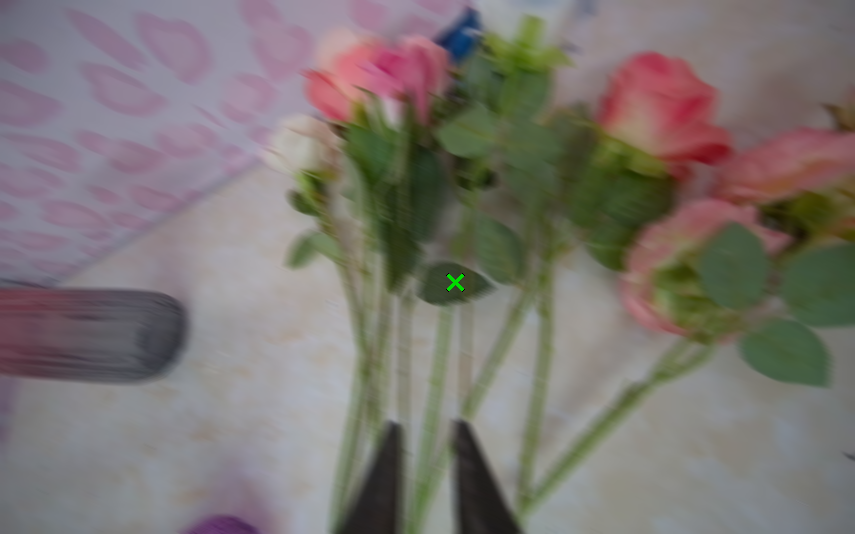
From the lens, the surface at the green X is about 8.1 inches away.
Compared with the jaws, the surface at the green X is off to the right.
